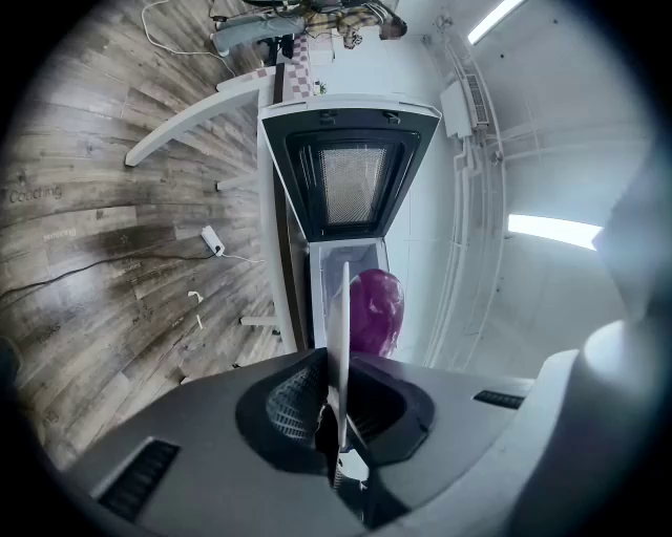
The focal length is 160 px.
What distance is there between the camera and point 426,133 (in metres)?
0.17

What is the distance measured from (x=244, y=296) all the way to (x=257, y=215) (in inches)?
37.21

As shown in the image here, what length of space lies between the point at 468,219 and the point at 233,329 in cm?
330.7

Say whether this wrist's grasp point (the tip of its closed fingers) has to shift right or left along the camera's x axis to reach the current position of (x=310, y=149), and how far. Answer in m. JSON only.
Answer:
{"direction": "left", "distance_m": 0.047}

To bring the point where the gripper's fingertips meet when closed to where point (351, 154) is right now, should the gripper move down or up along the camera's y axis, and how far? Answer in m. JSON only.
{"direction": "up", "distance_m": 0.235}

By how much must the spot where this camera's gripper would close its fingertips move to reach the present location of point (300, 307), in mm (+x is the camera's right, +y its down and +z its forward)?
(-99, 48, 281)

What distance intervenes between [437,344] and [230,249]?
11.920 feet

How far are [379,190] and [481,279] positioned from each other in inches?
121.31

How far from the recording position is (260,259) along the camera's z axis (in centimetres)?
174.5

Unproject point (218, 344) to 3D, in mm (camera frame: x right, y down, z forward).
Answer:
(-828, 539, 903)

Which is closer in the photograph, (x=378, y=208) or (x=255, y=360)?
(x=378, y=208)

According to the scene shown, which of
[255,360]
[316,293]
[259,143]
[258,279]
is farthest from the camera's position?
[258,279]

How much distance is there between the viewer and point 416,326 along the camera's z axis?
3.04m

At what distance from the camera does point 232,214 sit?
1.20 metres

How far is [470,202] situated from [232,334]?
3441 millimetres

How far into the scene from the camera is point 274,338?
1.91 meters

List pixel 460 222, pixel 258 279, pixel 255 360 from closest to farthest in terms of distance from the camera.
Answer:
pixel 255 360, pixel 258 279, pixel 460 222

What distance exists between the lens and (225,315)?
1035 millimetres

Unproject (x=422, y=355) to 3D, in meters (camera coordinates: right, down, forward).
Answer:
(1.944, 1.972, 3.077)

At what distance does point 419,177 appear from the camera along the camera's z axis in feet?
7.35

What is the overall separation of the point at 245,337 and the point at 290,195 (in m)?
1.45

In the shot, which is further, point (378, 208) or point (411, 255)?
point (411, 255)

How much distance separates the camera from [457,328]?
2.47 metres

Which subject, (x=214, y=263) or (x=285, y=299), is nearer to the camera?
(x=285, y=299)

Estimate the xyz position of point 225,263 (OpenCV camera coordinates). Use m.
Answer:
(-0.871, -0.035, 1.094)

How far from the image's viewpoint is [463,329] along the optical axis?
245.5 centimetres

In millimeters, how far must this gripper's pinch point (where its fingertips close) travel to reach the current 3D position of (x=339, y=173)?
269
